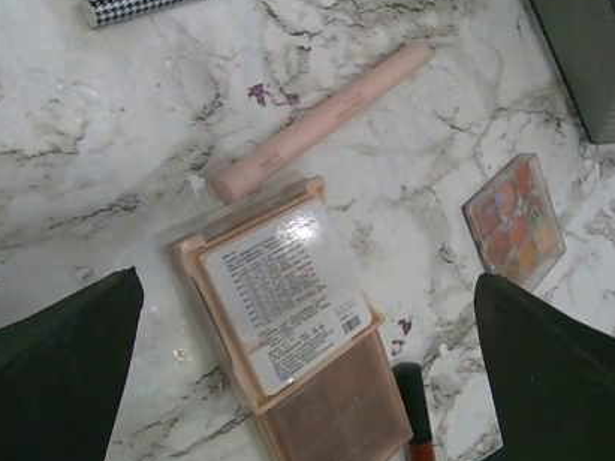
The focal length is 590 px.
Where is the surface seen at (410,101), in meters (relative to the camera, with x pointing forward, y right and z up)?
(0.291, 0.052, 0.065)

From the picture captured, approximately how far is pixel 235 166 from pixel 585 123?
0.876ft

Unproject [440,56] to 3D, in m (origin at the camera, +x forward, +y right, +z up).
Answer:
(0.304, 0.070, 0.092)

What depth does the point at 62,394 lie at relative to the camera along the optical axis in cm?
10.9

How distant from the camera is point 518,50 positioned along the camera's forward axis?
0.346 m

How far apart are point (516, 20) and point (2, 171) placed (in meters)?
0.294

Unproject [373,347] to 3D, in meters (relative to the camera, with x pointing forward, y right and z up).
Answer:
(0.269, 0.030, -0.054)

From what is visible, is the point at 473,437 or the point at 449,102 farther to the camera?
the point at 473,437

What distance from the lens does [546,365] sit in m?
0.099

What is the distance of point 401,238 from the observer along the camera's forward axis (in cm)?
29.1

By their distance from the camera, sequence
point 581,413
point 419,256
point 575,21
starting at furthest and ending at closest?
point 575,21 > point 419,256 > point 581,413

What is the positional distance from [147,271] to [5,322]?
4.8 centimetres

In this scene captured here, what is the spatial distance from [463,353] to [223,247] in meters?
0.169

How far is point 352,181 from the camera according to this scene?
0.270m

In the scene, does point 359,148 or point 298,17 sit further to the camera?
point 359,148

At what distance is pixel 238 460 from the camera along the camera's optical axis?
0.239 metres

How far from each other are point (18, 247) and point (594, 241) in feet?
1.209

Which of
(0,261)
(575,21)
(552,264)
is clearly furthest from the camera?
(552,264)

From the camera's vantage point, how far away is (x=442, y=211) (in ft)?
1.011

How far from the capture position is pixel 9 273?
7.35 inches

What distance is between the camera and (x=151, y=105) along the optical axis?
0.212 m

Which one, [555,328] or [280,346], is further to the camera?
[280,346]
